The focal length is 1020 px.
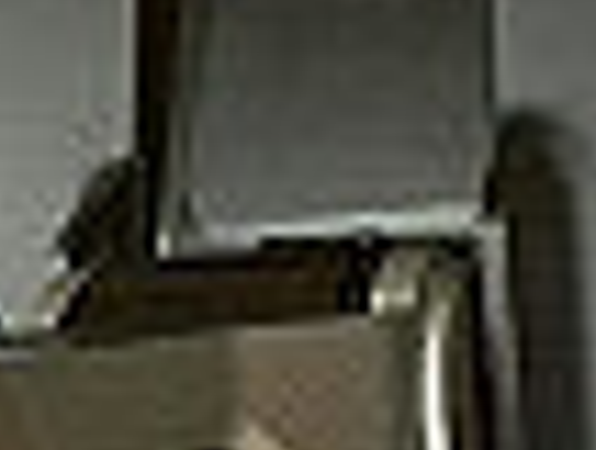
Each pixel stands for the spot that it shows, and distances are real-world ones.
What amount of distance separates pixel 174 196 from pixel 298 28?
106 mm

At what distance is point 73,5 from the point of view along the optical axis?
0.543 meters

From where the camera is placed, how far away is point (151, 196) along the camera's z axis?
1.709ft

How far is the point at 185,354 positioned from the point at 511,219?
185 mm

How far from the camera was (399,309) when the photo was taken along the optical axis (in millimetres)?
340

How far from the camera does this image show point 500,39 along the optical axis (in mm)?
424

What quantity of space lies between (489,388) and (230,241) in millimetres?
177

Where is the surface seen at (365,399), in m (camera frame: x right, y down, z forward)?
(0.022, 0.054, 0.320)

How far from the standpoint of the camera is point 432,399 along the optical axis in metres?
0.341

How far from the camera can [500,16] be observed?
1.398 ft

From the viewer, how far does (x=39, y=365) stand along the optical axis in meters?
0.214

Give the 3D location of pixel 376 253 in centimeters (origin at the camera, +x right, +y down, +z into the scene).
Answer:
(2.9, 1.0, 36.4)

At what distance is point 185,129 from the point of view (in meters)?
0.528

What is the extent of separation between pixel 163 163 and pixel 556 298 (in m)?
0.223

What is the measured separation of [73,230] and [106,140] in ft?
0.158

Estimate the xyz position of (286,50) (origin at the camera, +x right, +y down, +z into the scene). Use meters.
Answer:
(-0.005, -0.088, 0.510)

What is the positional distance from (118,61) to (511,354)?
262 mm

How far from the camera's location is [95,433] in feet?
0.746
